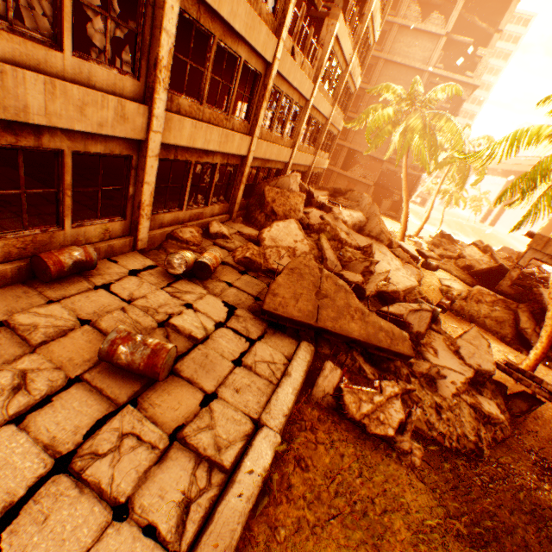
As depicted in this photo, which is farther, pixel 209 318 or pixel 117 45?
pixel 117 45

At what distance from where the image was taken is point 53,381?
12.1 ft

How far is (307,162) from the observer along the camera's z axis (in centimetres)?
1814

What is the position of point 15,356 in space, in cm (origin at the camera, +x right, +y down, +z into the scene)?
(-369, 114, 391)

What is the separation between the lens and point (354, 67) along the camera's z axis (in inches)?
708

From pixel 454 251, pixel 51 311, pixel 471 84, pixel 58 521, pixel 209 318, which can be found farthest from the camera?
pixel 471 84

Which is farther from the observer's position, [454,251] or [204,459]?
[454,251]

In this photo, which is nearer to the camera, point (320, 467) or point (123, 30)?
point (320, 467)

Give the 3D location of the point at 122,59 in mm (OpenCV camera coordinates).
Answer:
(-6886, -9757, 12414)

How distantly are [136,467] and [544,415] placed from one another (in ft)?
35.3

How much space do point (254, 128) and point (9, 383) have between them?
985cm

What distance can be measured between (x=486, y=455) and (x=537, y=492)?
95 cm

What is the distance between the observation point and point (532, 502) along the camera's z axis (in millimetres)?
5668

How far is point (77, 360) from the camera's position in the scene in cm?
412

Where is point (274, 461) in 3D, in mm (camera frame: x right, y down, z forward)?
(-19, 2692, 4016)

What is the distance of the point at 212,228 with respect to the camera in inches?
382

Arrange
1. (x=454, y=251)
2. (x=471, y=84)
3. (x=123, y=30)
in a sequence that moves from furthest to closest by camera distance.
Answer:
(x=471, y=84), (x=454, y=251), (x=123, y=30)

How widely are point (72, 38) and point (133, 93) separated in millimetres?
1310

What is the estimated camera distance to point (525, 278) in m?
17.1

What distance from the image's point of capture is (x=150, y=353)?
391cm

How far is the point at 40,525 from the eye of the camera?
261 cm

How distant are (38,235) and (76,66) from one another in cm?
297

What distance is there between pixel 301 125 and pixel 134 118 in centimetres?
1047
